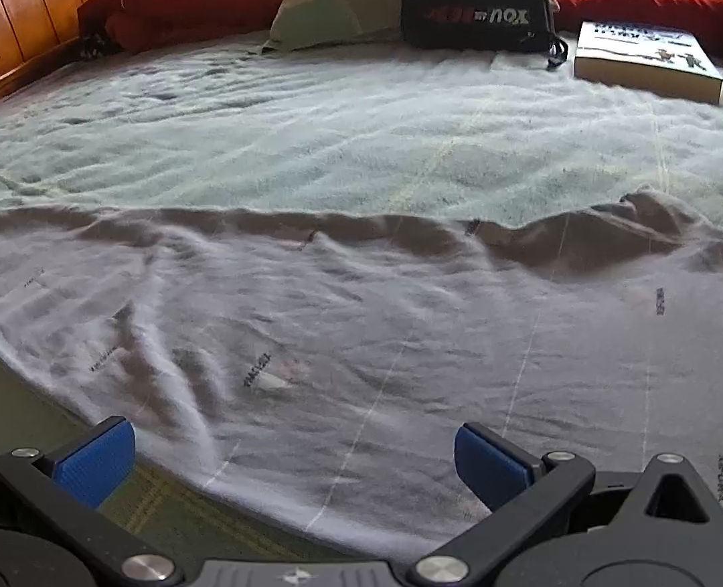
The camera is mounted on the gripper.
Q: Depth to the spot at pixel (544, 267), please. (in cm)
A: Maybe 23.9 centimeters.
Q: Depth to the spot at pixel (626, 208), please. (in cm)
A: Maybe 25.0 centimeters.
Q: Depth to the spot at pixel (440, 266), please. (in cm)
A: Maybe 24.6 centimeters.
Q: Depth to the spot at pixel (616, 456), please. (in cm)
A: Maybe 15.9 centimeters.
